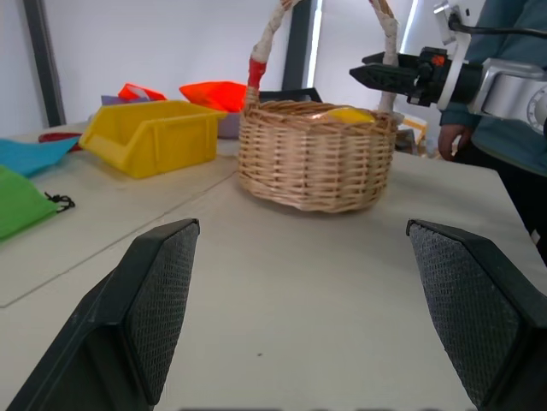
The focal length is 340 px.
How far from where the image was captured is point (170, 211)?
385mm

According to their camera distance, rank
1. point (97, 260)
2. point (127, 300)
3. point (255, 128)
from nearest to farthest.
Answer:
point (127, 300)
point (97, 260)
point (255, 128)

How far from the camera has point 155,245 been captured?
74mm

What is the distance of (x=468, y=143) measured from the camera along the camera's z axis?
0.868m

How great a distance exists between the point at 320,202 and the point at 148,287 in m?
0.322

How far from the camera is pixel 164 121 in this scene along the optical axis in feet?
1.483

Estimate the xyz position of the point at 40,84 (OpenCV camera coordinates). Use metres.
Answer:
(-0.619, -0.325, 0.887)

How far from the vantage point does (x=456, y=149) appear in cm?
88.2

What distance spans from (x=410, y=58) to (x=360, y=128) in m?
0.120

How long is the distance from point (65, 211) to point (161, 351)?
0.355 metres

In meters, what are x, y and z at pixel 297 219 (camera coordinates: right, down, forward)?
(0.028, 0.015, 0.387)

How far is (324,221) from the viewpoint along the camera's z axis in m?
0.387

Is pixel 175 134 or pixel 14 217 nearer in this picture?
pixel 14 217

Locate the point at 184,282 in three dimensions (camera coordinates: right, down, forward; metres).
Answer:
(-0.024, 0.020, 0.091)

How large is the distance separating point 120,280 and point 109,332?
1.1 centimetres

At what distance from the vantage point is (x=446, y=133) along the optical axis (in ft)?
2.839

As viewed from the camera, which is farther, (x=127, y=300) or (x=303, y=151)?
(x=303, y=151)

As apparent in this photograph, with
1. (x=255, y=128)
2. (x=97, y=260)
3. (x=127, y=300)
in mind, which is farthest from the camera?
(x=255, y=128)

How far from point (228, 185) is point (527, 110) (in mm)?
347

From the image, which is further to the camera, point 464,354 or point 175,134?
point 175,134

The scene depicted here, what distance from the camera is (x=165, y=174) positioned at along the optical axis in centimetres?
49.2

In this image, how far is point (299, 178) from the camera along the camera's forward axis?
1.225ft

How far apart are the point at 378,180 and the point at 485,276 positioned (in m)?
0.340
